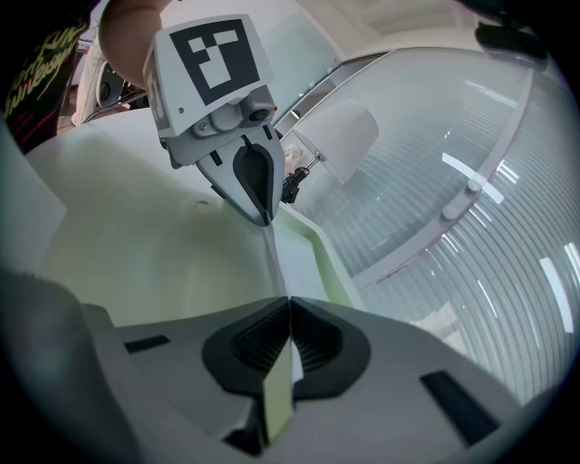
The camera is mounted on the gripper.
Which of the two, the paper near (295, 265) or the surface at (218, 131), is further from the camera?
paper near (295, 265)
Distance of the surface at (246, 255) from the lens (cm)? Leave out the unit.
18.2
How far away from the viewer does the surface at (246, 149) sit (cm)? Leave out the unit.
11.6
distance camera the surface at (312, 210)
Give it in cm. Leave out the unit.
47.7
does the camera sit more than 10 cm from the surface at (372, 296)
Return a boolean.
True
